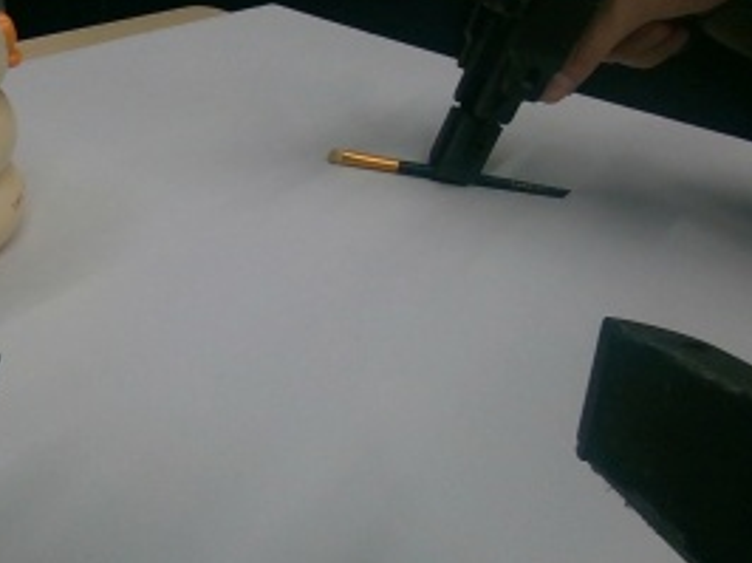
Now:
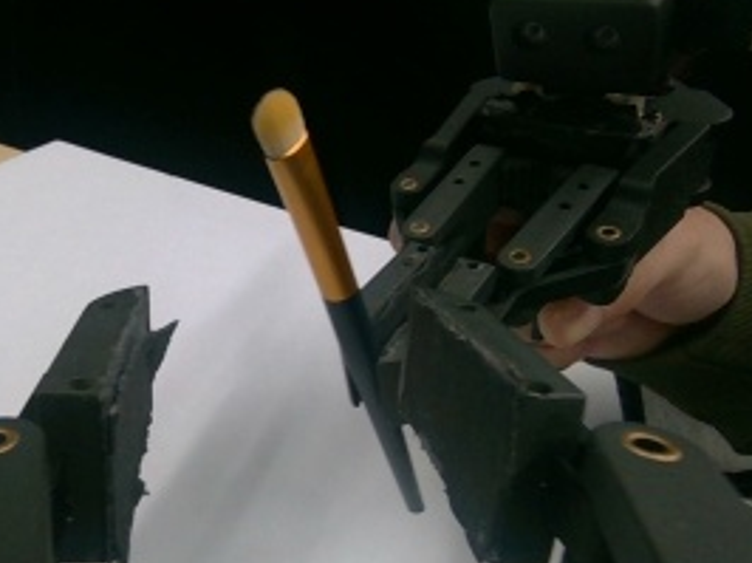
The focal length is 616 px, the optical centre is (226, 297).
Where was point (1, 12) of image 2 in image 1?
out of view
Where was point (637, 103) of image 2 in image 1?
out of view
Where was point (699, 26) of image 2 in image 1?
moved
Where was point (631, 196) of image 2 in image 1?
moved
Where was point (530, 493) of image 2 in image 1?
on the gripper
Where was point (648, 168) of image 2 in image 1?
moved
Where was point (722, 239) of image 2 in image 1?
out of view
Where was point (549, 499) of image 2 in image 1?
on the gripper
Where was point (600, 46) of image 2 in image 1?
out of view
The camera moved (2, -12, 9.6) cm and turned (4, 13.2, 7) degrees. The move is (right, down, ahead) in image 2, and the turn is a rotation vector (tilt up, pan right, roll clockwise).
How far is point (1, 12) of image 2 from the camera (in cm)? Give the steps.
Match in image 1: out of view, so can't triangulate
Depth by eye ≈ 134.8 cm
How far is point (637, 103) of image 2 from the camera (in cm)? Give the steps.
Match in image 1: out of view, so can't triangulate
Depth by eye ≈ 17.0 cm
